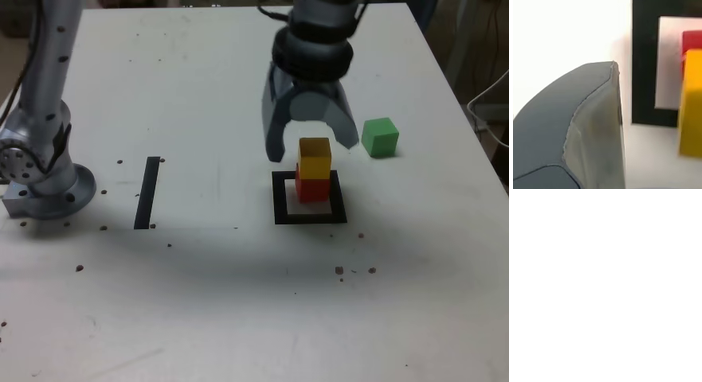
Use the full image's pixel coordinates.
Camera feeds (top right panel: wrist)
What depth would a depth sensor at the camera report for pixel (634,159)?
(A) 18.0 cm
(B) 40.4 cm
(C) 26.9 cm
(C)

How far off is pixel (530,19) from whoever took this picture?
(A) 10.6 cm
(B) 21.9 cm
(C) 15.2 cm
(B)

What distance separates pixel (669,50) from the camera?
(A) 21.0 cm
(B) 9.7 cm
(A)

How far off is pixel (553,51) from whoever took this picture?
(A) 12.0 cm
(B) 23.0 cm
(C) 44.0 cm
(B)

